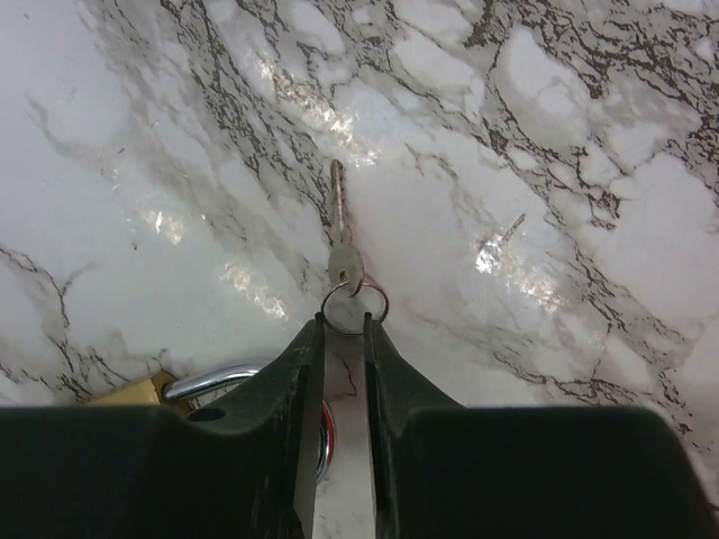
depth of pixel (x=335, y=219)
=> 14.7 cm
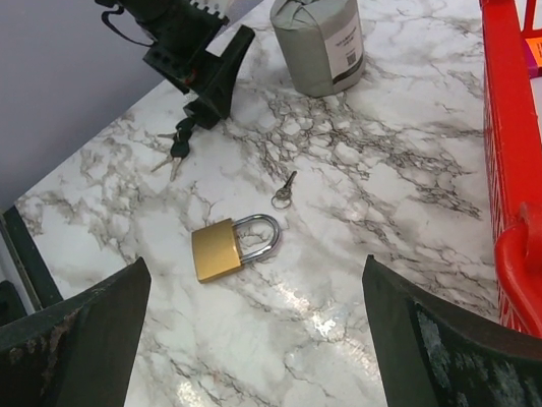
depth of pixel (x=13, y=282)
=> 53.1 cm
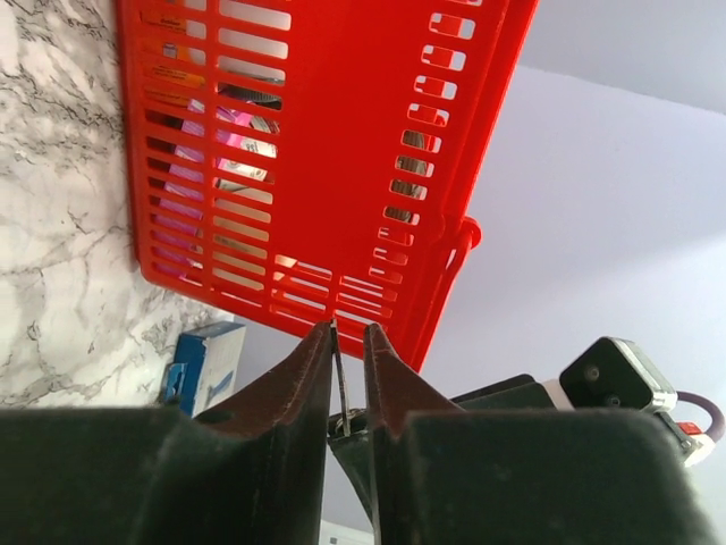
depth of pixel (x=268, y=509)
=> 6.1 cm
